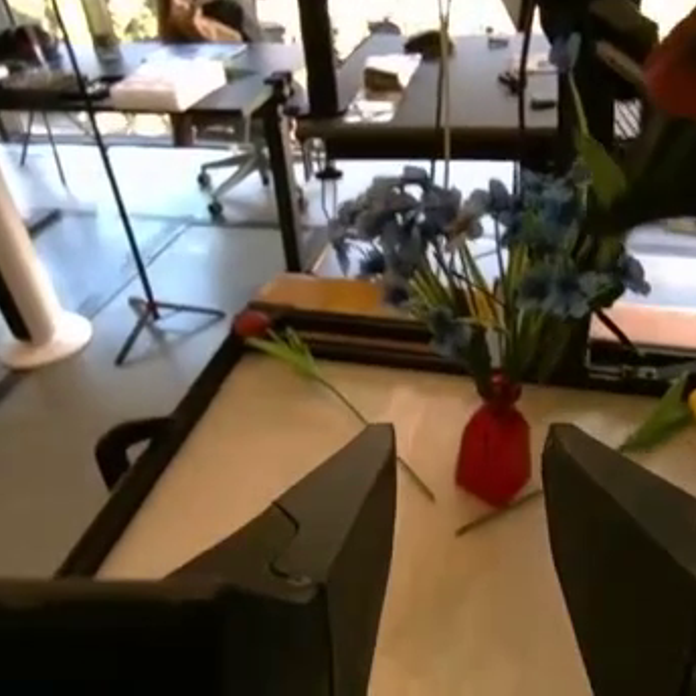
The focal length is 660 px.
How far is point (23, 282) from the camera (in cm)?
196.3
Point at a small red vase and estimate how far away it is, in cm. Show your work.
Position in the image: (492, 474)
Opposite edges: (468, 425), (528, 458)
Size in pixels = √((528 - 468)² + (458 - 425)²) = 68 px
Physical size ≈ 6.1 cm
Depth = focal length · physical size / size in pixels = 660 · 6.1 / 68 = 59.2 cm
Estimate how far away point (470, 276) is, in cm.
45.4
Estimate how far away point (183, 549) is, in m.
0.552
